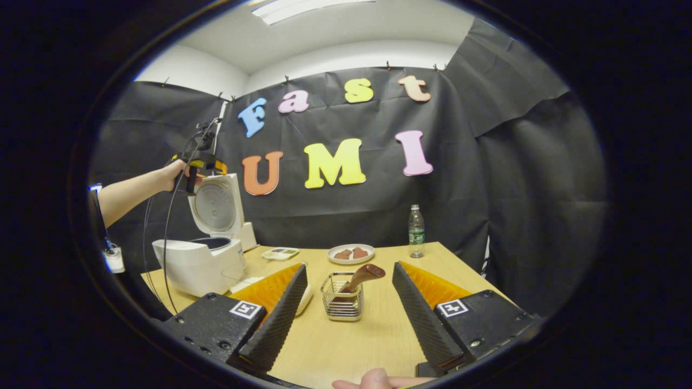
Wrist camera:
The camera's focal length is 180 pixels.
| which nearer the wooden spoon near (365,272) vs the small tray near (278,253) | the wooden spoon |
| which nearer the spot at pixel (344,203) vs the spot at pixel (259,274) | the spot at pixel (259,274) |
| which nearer the spot at pixel (438,92) vs the spot at pixel (238,148) | the spot at pixel (438,92) |
| which nearer the spot at pixel (442,243) vs the spot at pixel (395,293) | the spot at pixel (395,293) |
| depth of the spot at pixel (214,201) | 51 cm |
